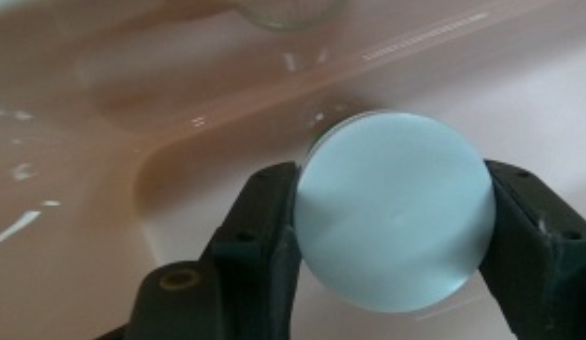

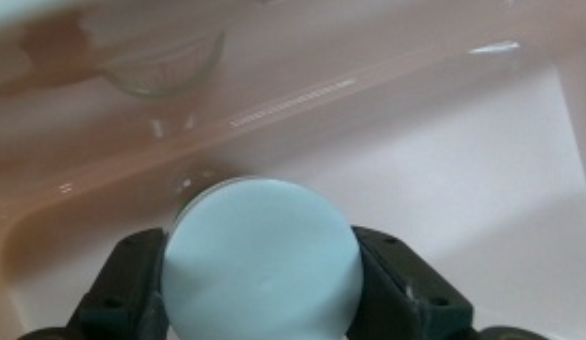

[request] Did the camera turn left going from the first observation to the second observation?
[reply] no
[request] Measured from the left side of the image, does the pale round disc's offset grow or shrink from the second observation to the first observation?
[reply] grow
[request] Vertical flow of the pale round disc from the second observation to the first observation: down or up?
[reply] up
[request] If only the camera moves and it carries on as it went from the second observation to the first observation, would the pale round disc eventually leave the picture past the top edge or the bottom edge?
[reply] the top edge
